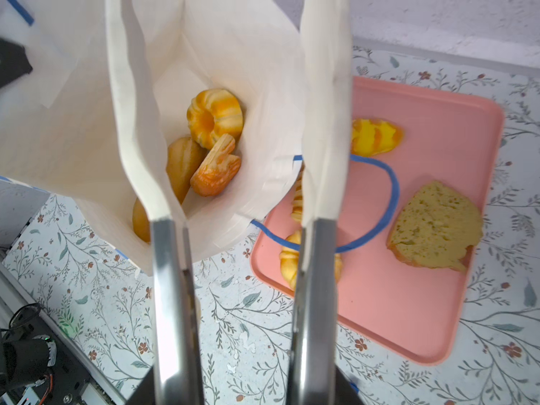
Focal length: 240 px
Let me know whether the triangular pie at 215,168 exceeds 0.1 meters in width. Return a boolean. False
If I'm looking through this camera, how far away is the pink tray at 425,316 (meters)? Approx. 0.306 meters
The flat slice at 435,228 to the triangular pie at 215,168, how far (meters)? Approx. 0.300 meters
dist the croissant at 374,136 to the pink tray at 425,316 (meters)? Approx. 0.241 meters
real length of the triangular pie at 215,168 (meters)? Approx. 0.085 meters
